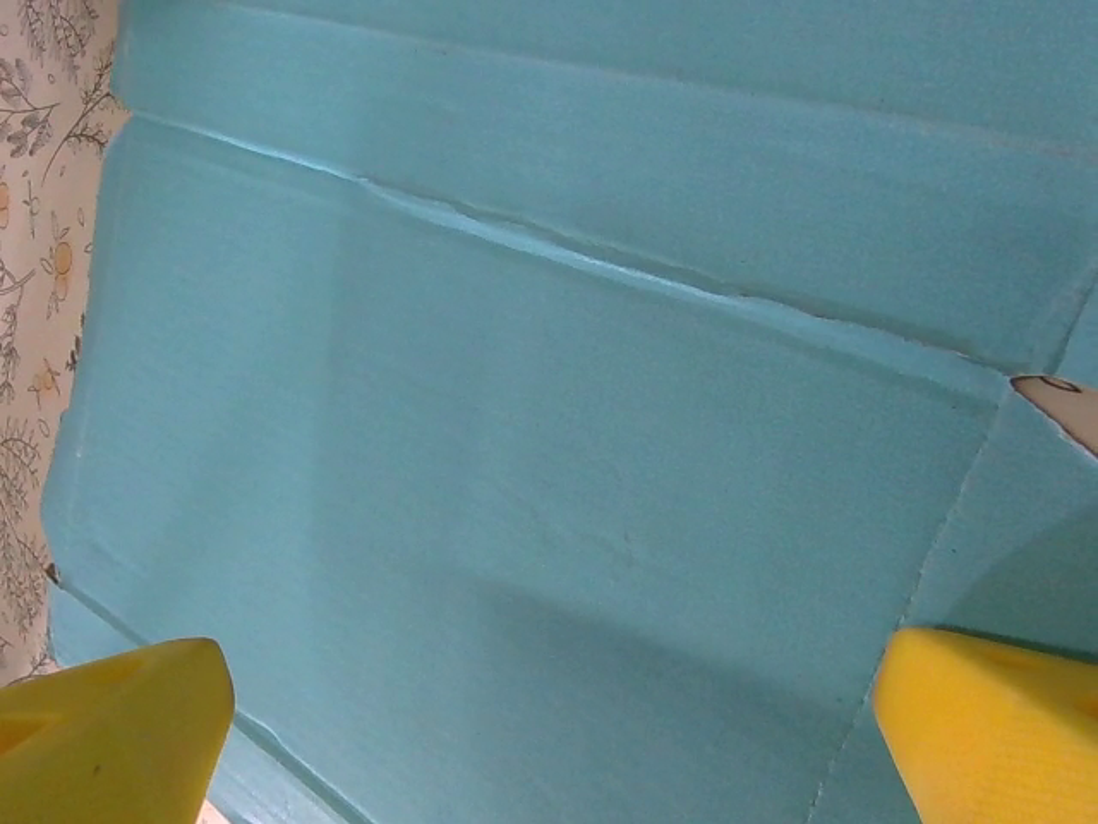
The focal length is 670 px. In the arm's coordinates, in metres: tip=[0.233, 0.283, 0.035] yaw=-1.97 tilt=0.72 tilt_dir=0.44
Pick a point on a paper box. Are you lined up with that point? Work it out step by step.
Paper box: at (546, 395)
Spot straight below the gripper: (647, 618)
Error right in the image ≈ -0.020 m
Error up in the image ≈ 0.039 m
Image right, in the arm's axes = (cos(yaw), sin(yaw)) = (cos(-1.97), sin(-1.97)) = (-0.389, -0.921)
Image up, in the arm's axes = (-sin(yaw), cos(yaw)) = (0.921, -0.389)
Move = error right × image right + error up × image up = -0.020 × (-0.389, -0.921) + 0.039 × (0.921, -0.389) = (0.044, 0.003) m
Target = tip + move = (0.233, 0.283) + (0.044, 0.003) = (0.277, 0.286) m
Distance to move = √(0.044² + 0.003²) = 0.044 m
Lined up (within 0.02 m)? 0.044 ≥ 0.02, so no
